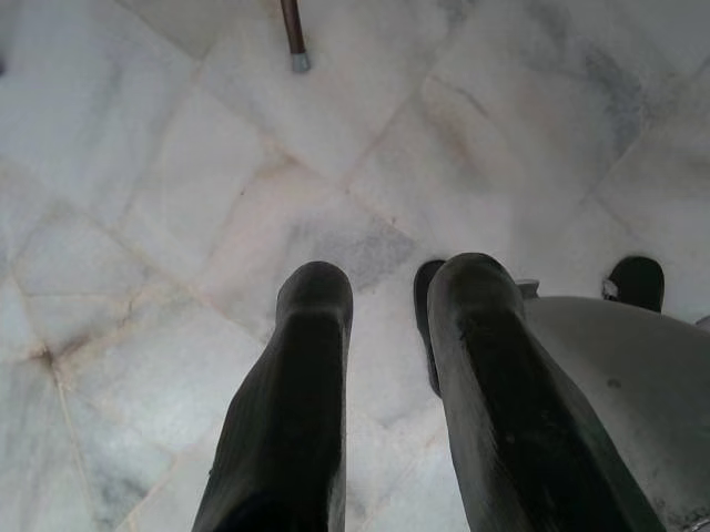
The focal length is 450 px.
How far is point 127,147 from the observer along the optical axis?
63.2cm

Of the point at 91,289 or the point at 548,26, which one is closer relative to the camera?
the point at 548,26

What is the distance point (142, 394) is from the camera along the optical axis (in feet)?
2.14

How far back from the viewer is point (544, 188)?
23.20 inches

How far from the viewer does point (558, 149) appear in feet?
1.92

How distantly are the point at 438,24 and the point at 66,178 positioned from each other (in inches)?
22.01

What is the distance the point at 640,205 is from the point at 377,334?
380 mm

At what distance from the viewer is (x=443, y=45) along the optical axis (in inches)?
23.25

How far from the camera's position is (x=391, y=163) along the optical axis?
604mm

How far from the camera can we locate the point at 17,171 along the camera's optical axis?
0.65 meters

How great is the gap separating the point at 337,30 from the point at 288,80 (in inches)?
3.63

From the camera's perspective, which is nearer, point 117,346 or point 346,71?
point 346,71

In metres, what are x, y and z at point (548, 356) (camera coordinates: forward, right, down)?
(0.069, 0.029, 0.014)

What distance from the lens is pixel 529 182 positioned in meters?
0.59

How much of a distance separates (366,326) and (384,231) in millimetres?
132

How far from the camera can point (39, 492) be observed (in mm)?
672

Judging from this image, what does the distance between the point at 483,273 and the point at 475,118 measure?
1.817 ft

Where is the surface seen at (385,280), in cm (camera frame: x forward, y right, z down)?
(61.4, 3.6, 2.2)

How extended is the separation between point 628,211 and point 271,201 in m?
0.47

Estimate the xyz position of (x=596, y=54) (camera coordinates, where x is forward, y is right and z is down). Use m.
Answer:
(0.575, 0.304, -0.269)
